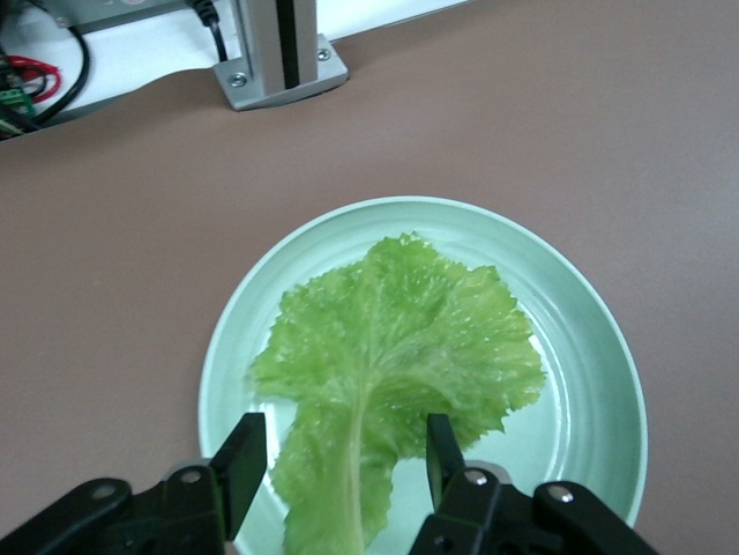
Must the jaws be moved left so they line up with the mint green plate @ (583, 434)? No
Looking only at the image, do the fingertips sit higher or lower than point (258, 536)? Higher
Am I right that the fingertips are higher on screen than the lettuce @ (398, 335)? No
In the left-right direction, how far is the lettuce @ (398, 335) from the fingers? Right: 2.2 centimeters
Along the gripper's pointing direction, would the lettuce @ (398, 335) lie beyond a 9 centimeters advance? No
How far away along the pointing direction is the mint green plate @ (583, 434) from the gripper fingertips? 4.3 centimeters
